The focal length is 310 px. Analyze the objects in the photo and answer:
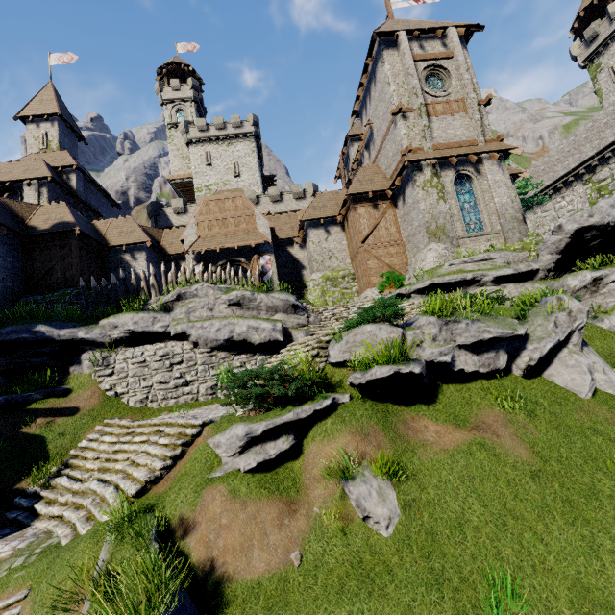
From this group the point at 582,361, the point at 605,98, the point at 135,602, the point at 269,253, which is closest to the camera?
the point at 135,602

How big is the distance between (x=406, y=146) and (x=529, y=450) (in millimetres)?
17354

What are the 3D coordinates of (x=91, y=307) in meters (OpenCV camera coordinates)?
(-10.79, 0.02, 15.38)

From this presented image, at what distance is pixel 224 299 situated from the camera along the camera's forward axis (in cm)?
1438

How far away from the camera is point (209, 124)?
152ft

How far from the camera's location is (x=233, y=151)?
46.2 metres

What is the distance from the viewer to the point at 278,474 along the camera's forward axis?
22.4ft

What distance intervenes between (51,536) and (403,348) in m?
9.46

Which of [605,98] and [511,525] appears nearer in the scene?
[511,525]

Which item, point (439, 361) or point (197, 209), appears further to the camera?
point (197, 209)

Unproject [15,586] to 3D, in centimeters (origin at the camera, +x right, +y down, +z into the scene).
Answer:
(-543, 520, 573)

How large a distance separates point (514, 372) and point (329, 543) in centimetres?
699

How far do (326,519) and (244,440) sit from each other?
7.50 ft

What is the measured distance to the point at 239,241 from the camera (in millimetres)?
22406

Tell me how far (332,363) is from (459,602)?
5635 mm

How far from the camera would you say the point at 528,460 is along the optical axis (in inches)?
260

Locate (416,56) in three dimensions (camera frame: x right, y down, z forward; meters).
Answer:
(6.92, -15.94, 19.50)

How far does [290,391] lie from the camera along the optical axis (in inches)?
285

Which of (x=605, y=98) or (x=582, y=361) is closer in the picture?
(x=582, y=361)

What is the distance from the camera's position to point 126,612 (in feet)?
13.6

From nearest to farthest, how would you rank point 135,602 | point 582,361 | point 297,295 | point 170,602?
point 135,602
point 170,602
point 582,361
point 297,295

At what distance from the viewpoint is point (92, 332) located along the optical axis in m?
13.0

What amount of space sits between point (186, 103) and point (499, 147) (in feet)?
164
